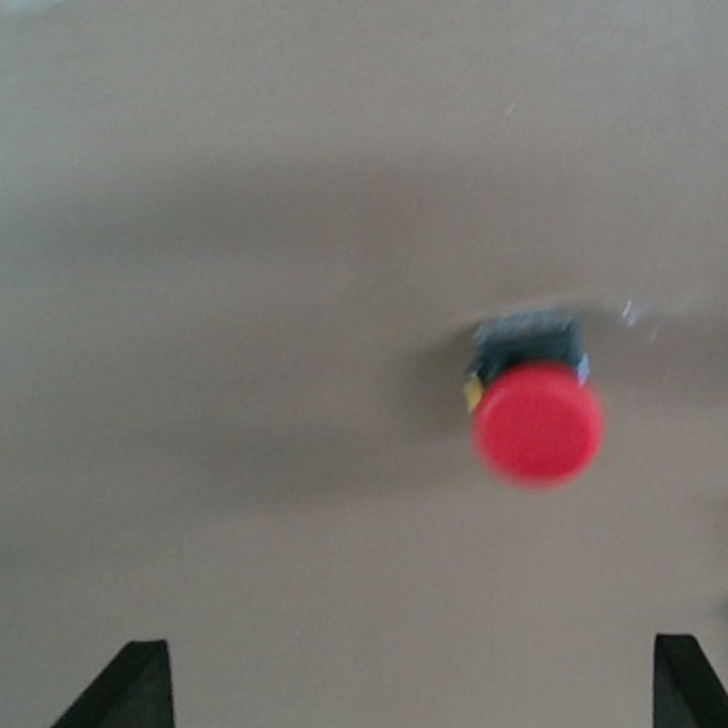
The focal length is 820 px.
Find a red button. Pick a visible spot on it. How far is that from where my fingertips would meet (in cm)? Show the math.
Where the fingertips would meet: pixel (417, 656), depth ~ 16.4 cm
Red button: pixel (539, 420), depth ~ 24.2 cm
Ahead = object depth - fingertip depth = 24.2 - 16.4 = 7.8 cm
Right of the fingertips ~ 3.1 cm
Down from the fingertips ~ -4.0 cm
Distance = sqrt(ahead**2 + right**2 + down**2) = sqrt(7.8**2 + 3.1**2 + (-4.0)**2) = 9.3 cm
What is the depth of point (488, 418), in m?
0.242
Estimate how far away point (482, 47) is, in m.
0.279
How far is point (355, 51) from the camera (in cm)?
28.1
